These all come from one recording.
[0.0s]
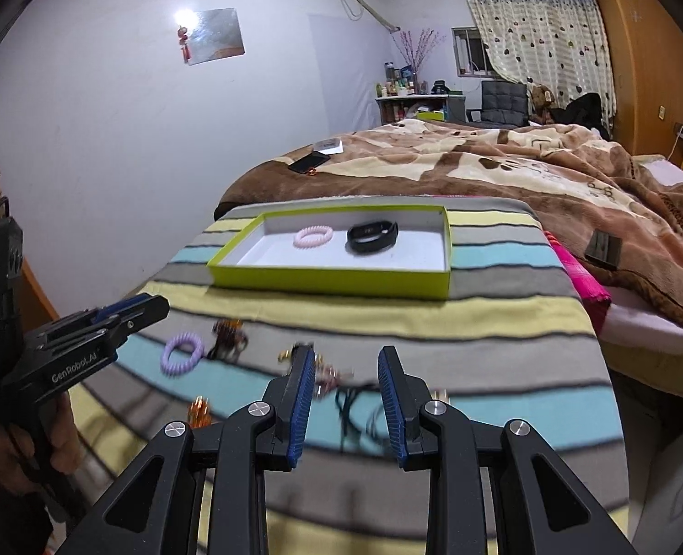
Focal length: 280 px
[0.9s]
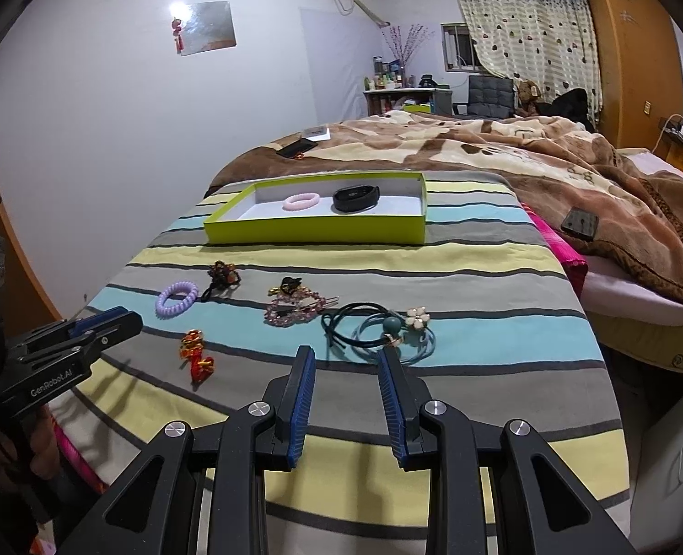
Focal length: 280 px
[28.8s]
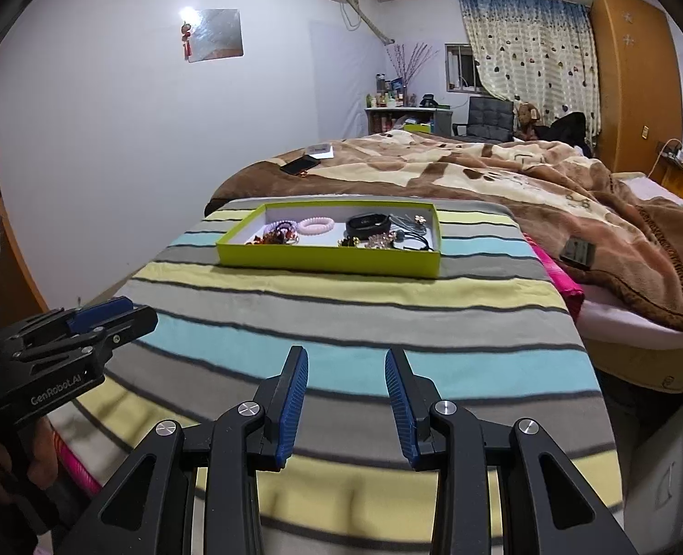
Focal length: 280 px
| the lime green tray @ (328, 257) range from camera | 0.312 m |
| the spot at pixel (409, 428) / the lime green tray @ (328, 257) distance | 0.250 m |
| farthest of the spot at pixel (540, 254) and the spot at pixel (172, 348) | the spot at pixel (540, 254) |
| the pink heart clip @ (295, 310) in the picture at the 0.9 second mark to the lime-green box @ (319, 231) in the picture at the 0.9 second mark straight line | 0.111 m |
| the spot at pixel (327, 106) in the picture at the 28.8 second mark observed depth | 2.042 m |
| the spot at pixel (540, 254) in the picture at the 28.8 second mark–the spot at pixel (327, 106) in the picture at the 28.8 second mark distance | 2.180 m |
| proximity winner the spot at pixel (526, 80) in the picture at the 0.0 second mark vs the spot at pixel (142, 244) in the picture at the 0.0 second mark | the spot at pixel (142, 244) in the picture at the 0.0 second mark |
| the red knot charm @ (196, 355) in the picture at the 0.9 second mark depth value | 0.186 m |
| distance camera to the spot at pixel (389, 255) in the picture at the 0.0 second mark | 0.326 m |
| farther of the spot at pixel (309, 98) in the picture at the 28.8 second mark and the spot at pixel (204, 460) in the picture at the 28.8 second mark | the spot at pixel (309, 98) in the picture at the 28.8 second mark |
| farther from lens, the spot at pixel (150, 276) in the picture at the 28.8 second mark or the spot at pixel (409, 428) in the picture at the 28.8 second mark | the spot at pixel (150, 276) in the picture at the 28.8 second mark |
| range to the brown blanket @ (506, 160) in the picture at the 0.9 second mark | 0.678 m |
